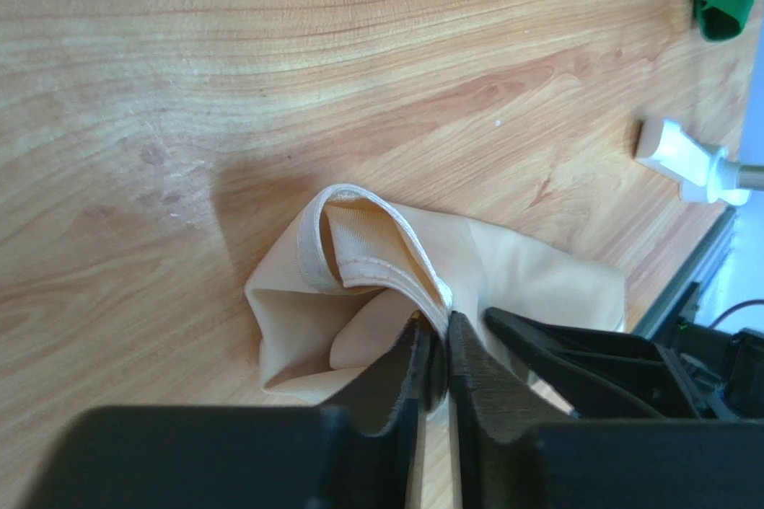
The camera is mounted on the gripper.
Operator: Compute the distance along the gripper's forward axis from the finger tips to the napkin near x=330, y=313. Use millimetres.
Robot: 10 millimetres
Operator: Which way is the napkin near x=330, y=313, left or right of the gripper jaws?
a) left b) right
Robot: a)
